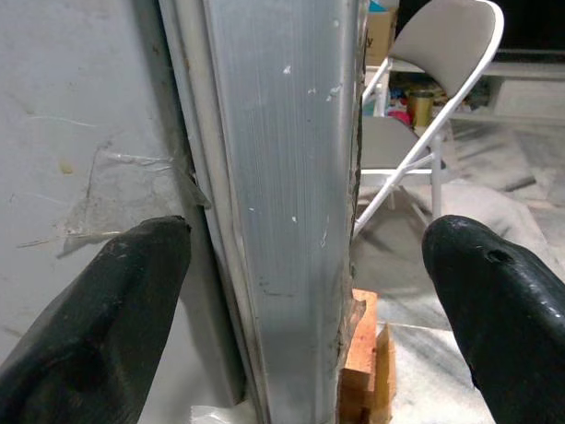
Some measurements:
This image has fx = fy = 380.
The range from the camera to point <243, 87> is 7.4 cm.
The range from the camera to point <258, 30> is 7.0 cm.
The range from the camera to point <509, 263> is 6.8 cm.
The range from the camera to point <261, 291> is 10.7 cm.
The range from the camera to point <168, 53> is 8.2 cm.
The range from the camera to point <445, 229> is 9.0 cm.
